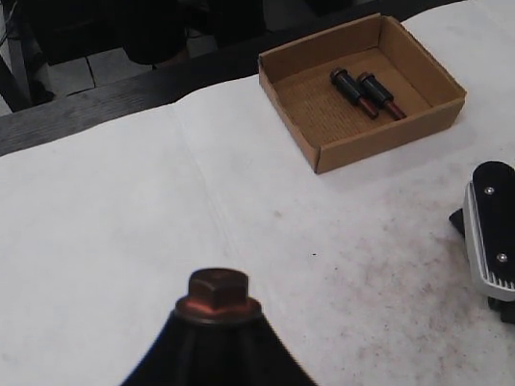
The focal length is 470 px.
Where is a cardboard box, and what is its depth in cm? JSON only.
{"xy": [380, 141], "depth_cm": 46.4}
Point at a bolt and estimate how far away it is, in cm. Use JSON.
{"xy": [217, 289], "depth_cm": 10.6}
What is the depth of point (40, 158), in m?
0.53
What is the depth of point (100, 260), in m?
0.45
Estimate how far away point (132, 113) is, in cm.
55.5
